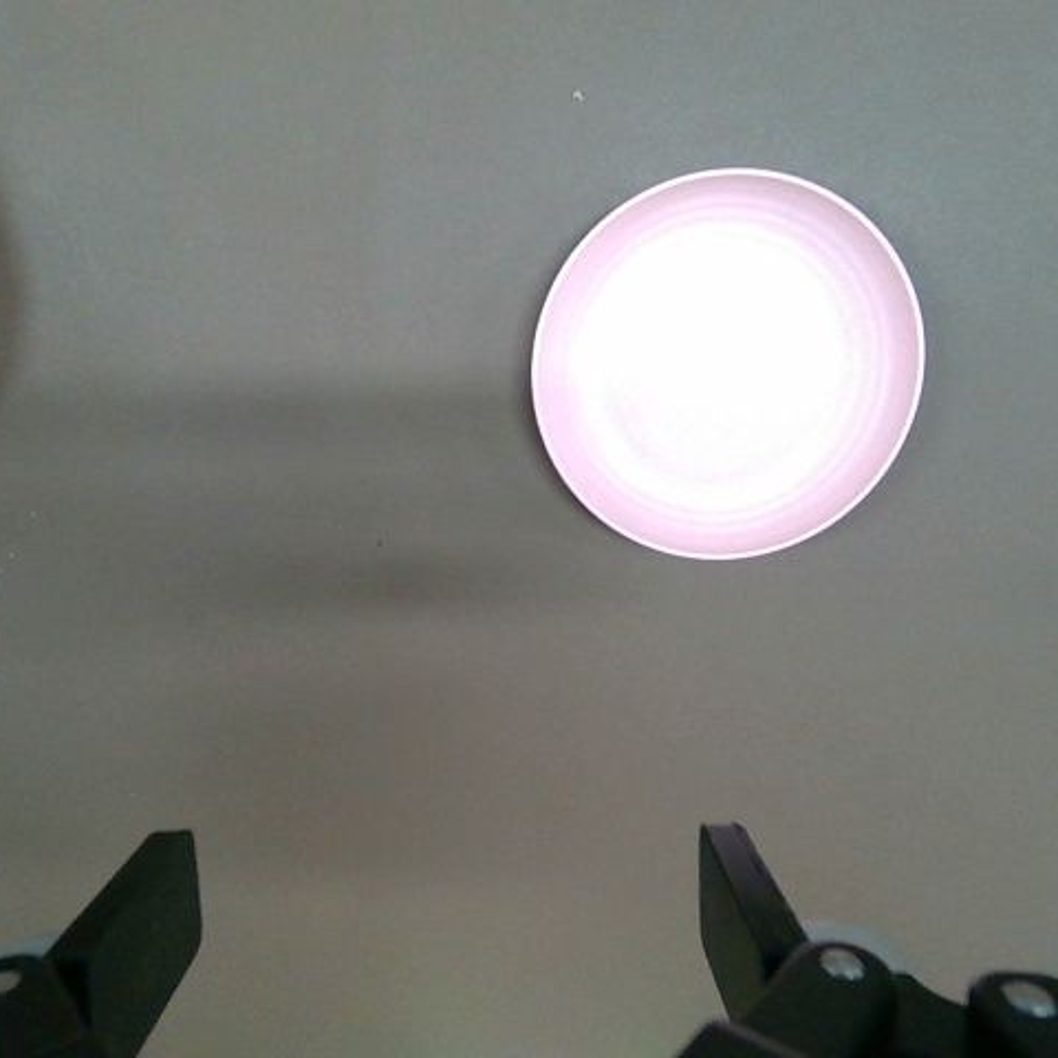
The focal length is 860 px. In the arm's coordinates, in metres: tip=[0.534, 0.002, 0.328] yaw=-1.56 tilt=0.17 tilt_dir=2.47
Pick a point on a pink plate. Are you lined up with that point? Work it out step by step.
Pink plate: pixel (732, 353)
Going straight down, the gripper lands at: (543, 495)
Gap right in the image ~ 0.099 m
Gap up in the image ~ 0.078 m
Image right, in the arm's axes = (cos(yaw), sin(yaw)) = (cos(-1.56), sin(-1.56)) = (0.011, -1.000)
Image up, in the arm's axes = (-sin(yaw), cos(yaw)) = (1.000, 0.011)
Move = gap right * image right + gap up * image up = 0.099 * (0.011, -1.000) + 0.078 * (1.000, 0.011) = (0.079, -0.098) m
New position = tip + move = (0.534, 0.002) + (0.079, -0.098) = (0.613, -0.096) m
Length of the move = sqrt(0.079**2 + (-0.098)**2) = 0.126 m
Lined up (within 0.02 m)? 0.126 >= 0.02, so no
